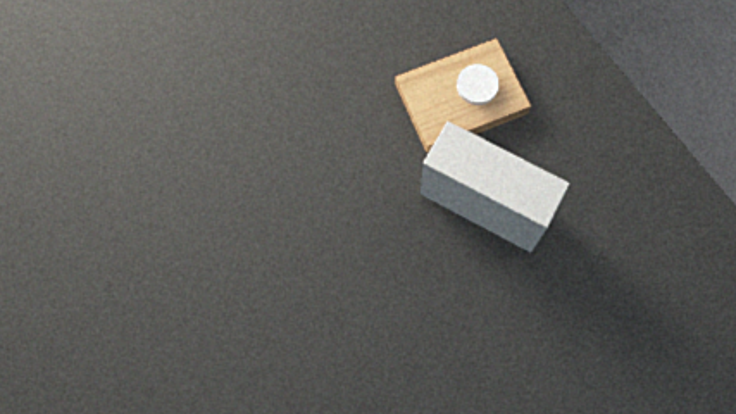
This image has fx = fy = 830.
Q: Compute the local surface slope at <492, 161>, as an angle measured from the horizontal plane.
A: 0°.
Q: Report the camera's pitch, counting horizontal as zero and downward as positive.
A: 74°.
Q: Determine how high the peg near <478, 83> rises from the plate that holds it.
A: 0.9 cm.
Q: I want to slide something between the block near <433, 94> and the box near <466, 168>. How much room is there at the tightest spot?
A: 0.9 cm.
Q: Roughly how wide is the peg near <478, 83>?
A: 4.4 cm.
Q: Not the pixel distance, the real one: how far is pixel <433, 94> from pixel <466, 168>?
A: 13.9 cm.
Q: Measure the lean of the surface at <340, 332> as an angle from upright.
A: 90°.
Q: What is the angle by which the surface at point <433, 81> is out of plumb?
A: 90°.
